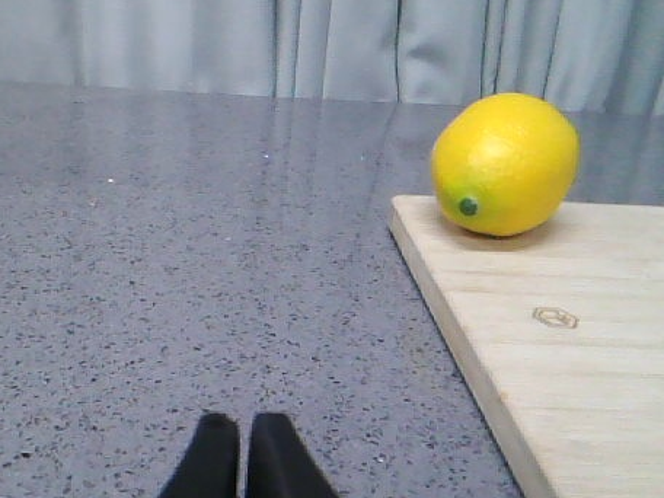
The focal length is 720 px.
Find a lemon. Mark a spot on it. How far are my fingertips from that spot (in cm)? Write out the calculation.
Where the fingertips would meet: at (242, 464), depth ≈ 11.6 cm
Lemon: at (506, 165), depth ≈ 32.6 cm
Forward = object depth - fingertip depth = 32.6 - 11.6 = 21.0 cm
Right of the fingertips ≈ 11.8 cm
Down from the fingertips ≈ -7.6 cm
Total distance = √(forward² + right² + down²) = √(21.0² + 11.8² + (-7.6)²) = 25.3 cm
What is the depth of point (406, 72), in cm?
71.3
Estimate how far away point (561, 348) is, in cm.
26.7
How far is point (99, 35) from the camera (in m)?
0.70
